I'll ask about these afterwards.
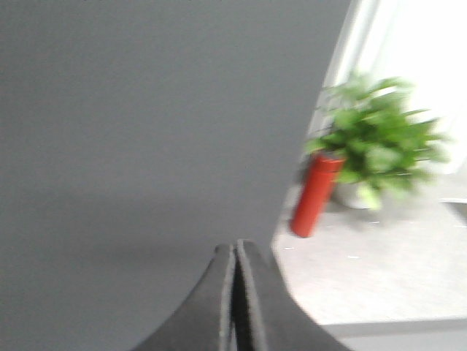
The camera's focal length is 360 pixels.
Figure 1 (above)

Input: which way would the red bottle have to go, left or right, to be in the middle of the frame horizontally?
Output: Left
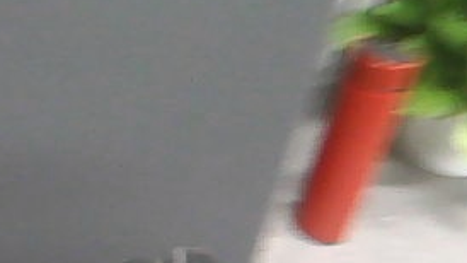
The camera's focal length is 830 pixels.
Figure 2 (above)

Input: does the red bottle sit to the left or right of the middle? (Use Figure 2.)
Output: Right
